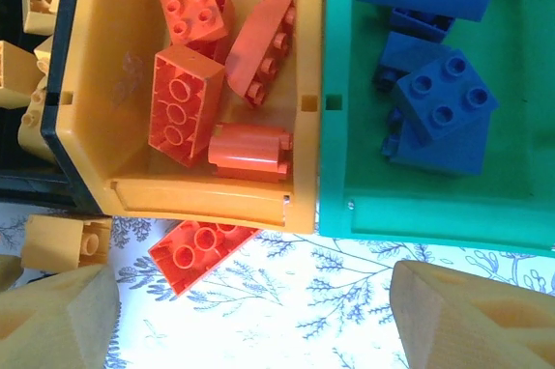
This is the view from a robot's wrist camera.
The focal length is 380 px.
[request] Distance the end effector must still advance to draw level with the orange-yellow bin at [121, 12]? Answer in a sentence.
[reply] To be level with the orange-yellow bin at [121, 12], the gripper must still advance 5.7 inches.
[request] You're trying to reach the orange-yellow bin at [121, 12]. Move left or right? Answer in a sentence.
[reply] To grasp the orange-yellow bin at [121, 12], the jaws have to slide left.
[request] Aligning with the black bin at [50, 110]. Lateral correction? Vertical correction? Answer in a sentence.
[reply] Centering the claw on the black bin at [50, 110] means moving it 3.8 inches to the left and 0.3 inches up.
[request] left or right of the jaws: the orange-red brick at [194, 252]
Answer in a sentence.
[reply] In the photo, the orange-red brick at [194, 252] is found to the left of the gripper.
[request] What side-to-side motion aligns the claw with the green bin at [516, 108]? Answer in a sentence.
[reply] The lateral shift required before the jaws line up with the green bin at [516, 108] is 5.8 inches to the right.
